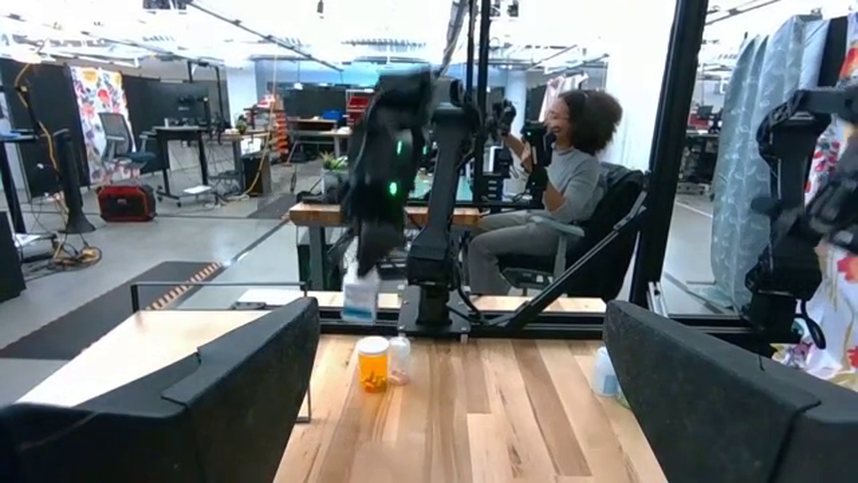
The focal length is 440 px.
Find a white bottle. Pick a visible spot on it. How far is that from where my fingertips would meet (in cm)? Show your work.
Where the fingertips would meet: at (471, 320), depth ≈ 11.0 cm
White bottle: at (400, 346), depth ≈ 66.2 cm
Ahead = object depth - fingertip depth = 66.2 - 11.0 = 55.2 cm
Right of the fingertips ≈ -5.8 cm
Down from the fingertips ≈ 13.7 cm
Distance = √(ahead² + right² + down²) = √(55.2² + (-5.8)² + 13.7²) = 57.2 cm
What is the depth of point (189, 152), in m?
5.441
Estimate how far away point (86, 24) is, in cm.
463.3
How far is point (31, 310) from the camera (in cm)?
267.8
